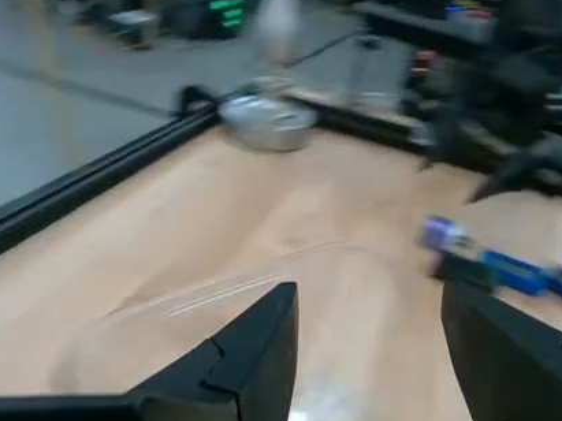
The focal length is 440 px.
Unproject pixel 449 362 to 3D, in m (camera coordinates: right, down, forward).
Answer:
(0.128, 0.116, 0.323)

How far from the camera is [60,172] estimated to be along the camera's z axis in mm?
2095

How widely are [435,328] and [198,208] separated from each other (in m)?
0.258

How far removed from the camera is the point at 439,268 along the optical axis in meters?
0.408

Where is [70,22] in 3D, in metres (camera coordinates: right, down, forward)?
(-1.930, -1.736, 4.329)

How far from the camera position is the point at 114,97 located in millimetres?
2976

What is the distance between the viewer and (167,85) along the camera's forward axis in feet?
10.878

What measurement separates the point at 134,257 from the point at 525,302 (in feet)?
1.171

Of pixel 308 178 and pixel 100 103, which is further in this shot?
pixel 100 103

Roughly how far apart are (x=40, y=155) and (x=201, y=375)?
7.960 ft

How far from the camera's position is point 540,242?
0.494 meters

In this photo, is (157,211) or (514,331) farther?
(157,211)

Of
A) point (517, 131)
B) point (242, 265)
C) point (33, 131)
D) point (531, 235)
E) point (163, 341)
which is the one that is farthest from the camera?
point (33, 131)

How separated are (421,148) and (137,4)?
4272 mm

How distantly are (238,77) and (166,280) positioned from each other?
3577 mm

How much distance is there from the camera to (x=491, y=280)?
1.290 feet

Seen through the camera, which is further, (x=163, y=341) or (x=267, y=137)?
(x=267, y=137)

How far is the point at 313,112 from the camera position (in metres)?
0.723

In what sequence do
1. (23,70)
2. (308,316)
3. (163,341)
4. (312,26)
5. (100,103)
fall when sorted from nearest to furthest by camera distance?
1. (163,341)
2. (308,316)
3. (100,103)
4. (23,70)
5. (312,26)

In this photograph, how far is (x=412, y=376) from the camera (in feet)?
1.017

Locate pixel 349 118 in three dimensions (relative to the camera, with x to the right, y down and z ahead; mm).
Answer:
(113, -151, 723)

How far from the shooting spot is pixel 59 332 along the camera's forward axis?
314 mm

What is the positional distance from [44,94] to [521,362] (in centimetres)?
323.0
